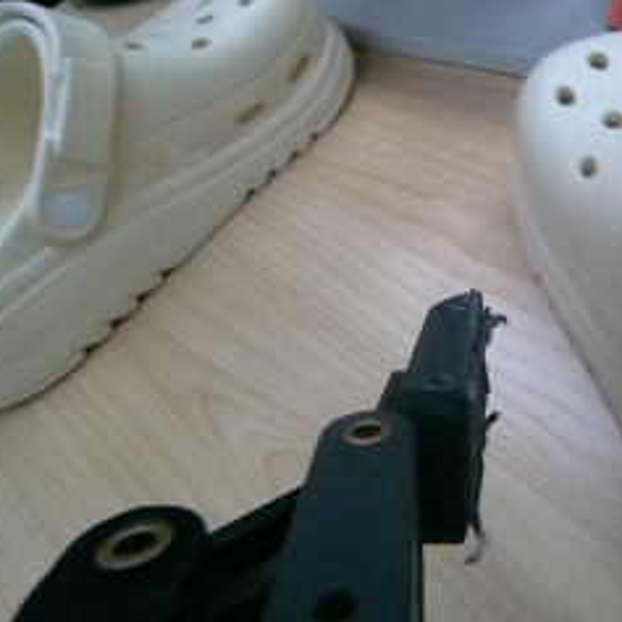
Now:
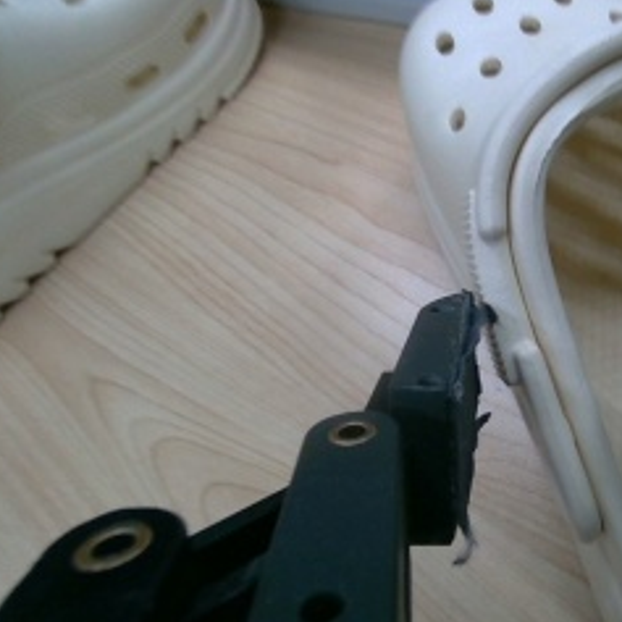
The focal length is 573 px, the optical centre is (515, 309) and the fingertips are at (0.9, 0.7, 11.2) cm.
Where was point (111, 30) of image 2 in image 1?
[229, 71]
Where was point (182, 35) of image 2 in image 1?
[287, 75]
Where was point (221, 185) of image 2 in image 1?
[318, 213]
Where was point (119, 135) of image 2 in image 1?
[226, 165]
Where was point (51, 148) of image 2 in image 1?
[168, 177]
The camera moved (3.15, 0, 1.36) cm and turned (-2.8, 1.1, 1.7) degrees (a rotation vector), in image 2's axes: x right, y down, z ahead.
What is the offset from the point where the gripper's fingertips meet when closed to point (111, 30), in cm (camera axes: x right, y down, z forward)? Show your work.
Same point in image 1: (229, 71)
Lens distortion: small
Without the rotation = (229, 71) rotated by (2.8, -1.1, -1.7) degrees = (201, 44)
Parallax in x = 201 − 111 = 90 px
Pixels from centre = 201 − 515 = -314 px
Depth = (focal length × move right − pixels from centre × move ahead) ÷ parallax = (573 × 3.15 − (-314) × 1.36) ÷ 90 = (1804.95 − (-427.04)) ÷ 90 = 2231.99 ÷ 90 = 24.8 cm
Right of the camera ≈ -17.7 cm
Down from the camera ≈ -12.2 cm
From the fingertips = (right, down, depth) − fingertips = (-17.7, -12.2, 24.8) − (0.9, 0.7, 11.2) = (-18.6, -12.9, 13.6) cm
Between the fingers? no
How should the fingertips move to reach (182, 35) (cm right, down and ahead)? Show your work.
Same point in image 1: (287, 75)
Lens distortion: small
Without the rotation = (287, 75) rotated by (2.8, -1.1, -1.7) degrees = (262, 47)
Parallax in x = 262 − 182 = 80 px
Pixels from centre = 262 − 515 = -253 px
Depth = (focal length × move right − pixels from centre × move ahead) ÷ parallax = (573 × 3.15 − (-253) × 1.36) ÷ 80 = (1804.95 − (-344.08)) ÷ 80 = 2149.03 ÷ 80 = 26.9 cm
Right of the camera ≈ -15.9 cm
Down from the camera ≈ -13.0 cm
From the fingertips = (right, down, depth) − fingertips = (-15.9, -13.0, 26.9) − (0.9, 0.7, 11.2) = (-16.8, -13.7, 15.7) cm
Between the fingers? no
